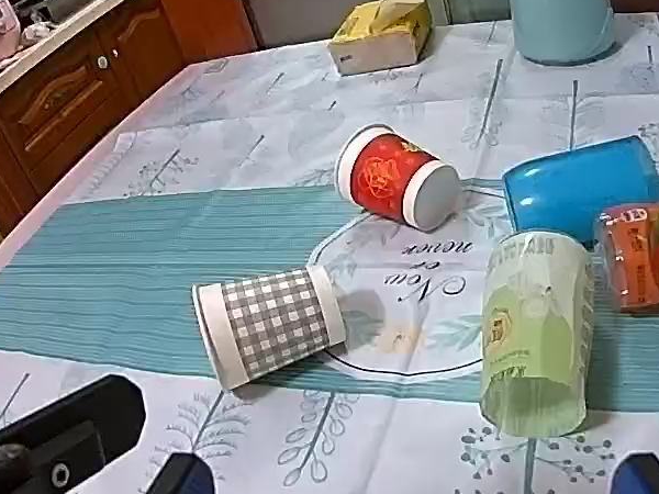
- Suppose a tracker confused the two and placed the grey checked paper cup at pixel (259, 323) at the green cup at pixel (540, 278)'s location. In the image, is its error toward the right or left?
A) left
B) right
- B)
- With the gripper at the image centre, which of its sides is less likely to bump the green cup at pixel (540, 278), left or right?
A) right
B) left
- B)
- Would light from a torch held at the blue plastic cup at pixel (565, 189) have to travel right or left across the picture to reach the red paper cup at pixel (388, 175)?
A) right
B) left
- B)
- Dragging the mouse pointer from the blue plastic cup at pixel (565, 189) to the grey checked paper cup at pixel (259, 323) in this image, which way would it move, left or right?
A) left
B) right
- A)
